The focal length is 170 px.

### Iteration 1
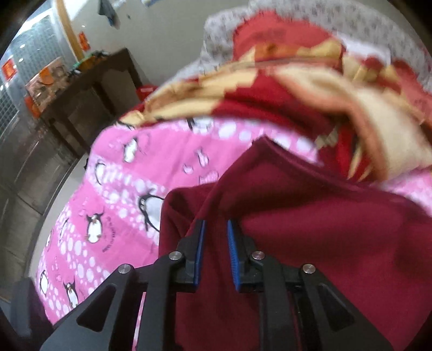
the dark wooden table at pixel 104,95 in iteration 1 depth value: 153.6 centimeters.

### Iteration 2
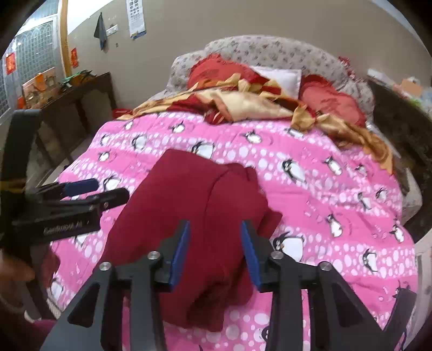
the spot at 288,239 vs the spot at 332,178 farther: The spot at 332,178.
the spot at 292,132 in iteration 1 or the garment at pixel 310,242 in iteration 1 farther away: The spot at 292,132 in iteration 1.
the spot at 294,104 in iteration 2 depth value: 38.6 centimeters.
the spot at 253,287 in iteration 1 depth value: 6.4 centimeters.
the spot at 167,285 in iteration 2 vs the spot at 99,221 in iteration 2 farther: The spot at 99,221 in iteration 2.
